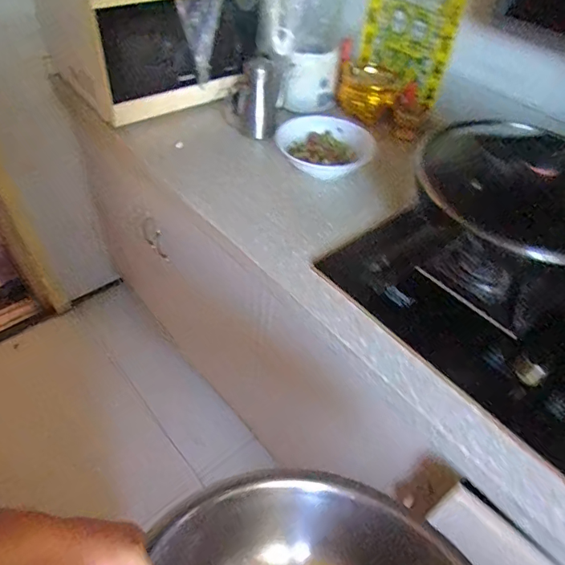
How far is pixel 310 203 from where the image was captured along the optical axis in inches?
33.93

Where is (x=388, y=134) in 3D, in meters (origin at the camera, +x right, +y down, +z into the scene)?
(0.242, -0.339, 1.042)

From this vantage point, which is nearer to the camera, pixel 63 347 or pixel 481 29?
pixel 481 29

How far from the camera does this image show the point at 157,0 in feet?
2.77

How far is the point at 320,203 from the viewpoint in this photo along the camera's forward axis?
863mm

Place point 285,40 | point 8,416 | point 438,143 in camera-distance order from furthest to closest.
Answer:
1. point 8,416
2. point 285,40
3. point 438,143

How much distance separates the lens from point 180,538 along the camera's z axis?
1.527ft

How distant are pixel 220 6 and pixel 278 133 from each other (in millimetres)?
292

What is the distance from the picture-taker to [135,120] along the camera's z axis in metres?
0.99

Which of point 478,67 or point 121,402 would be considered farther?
point 121,402

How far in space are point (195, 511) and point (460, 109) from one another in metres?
0.93

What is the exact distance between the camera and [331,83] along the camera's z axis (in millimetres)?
1044

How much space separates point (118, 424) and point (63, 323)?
419mm

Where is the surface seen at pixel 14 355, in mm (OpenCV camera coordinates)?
(-891, 241, 1510)

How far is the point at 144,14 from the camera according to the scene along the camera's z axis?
85.9 centimetres

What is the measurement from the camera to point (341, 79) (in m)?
1.03

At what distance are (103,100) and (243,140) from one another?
0.978 feet

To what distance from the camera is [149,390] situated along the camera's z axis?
168.2 centimetres

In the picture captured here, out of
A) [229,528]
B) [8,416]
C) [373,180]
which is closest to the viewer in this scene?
[229,528]

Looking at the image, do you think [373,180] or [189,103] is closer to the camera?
[373,180]

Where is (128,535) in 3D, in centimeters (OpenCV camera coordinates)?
(-13.6, 22.4, 40.2)

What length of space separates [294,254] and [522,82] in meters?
0.60

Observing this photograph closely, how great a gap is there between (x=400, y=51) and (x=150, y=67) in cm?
55.0
